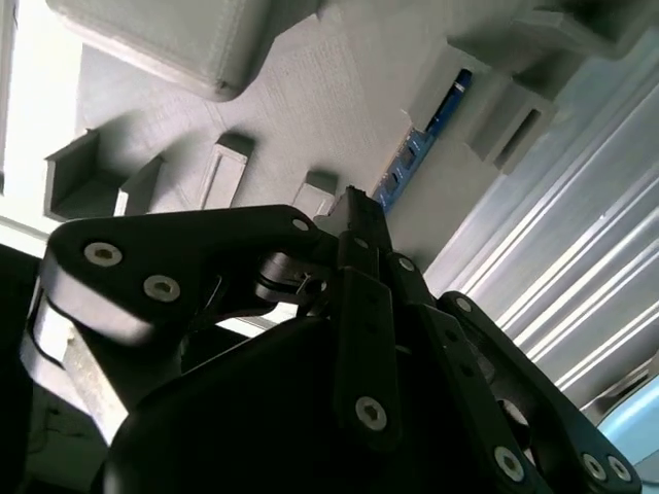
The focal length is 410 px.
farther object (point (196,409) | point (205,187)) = point (205,187)
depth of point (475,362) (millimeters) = 90
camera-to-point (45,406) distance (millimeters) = 1471
